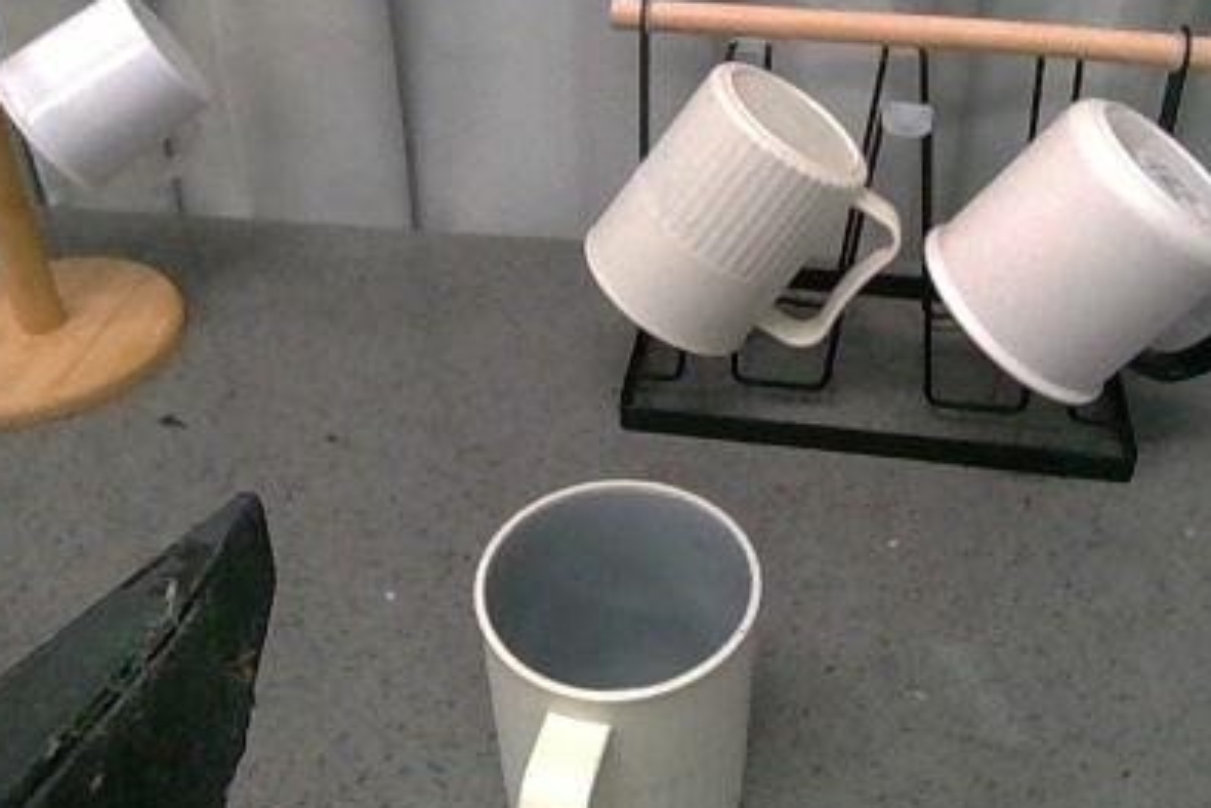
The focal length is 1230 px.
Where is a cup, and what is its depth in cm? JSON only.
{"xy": [619, 591], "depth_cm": 38.6}
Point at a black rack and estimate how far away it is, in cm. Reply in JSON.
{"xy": [899, 382], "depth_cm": 57.9}
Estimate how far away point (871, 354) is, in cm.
59.6
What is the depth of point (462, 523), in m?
0.503
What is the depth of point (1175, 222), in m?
0.432
